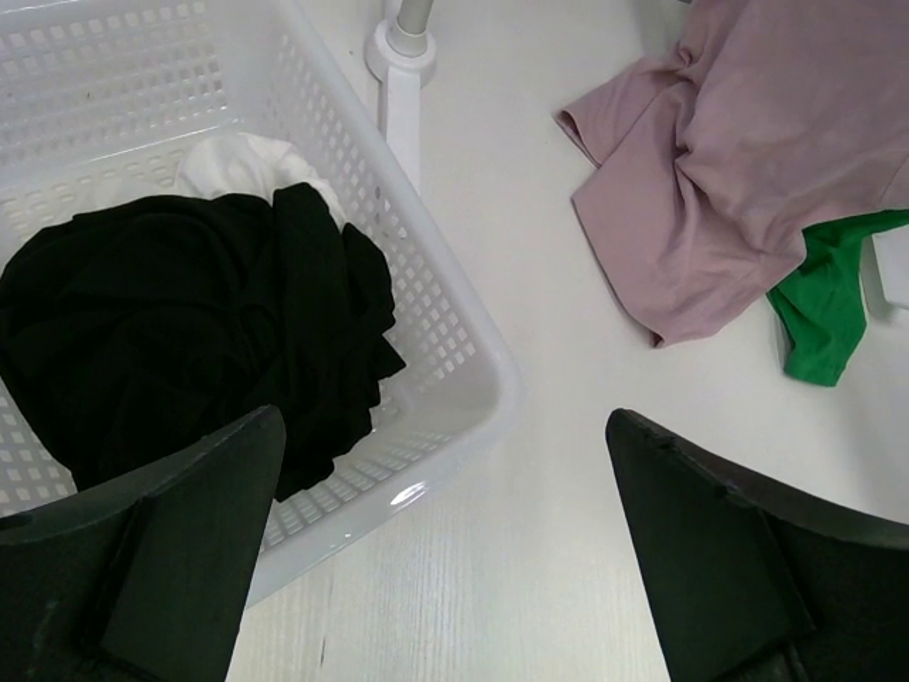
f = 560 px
**From the jaws, how far left or right is the white basket near (111, 84)?**
Best guess: 22.7 cm left.

**Left/right offset of the black fabric near (162, 316) with respect to the end effector?**
I'd say 15.8 cm left.

**Approach-axis distance from fingertips to the white basket near (111, 84), please.**
Around 28.0 cm forward.

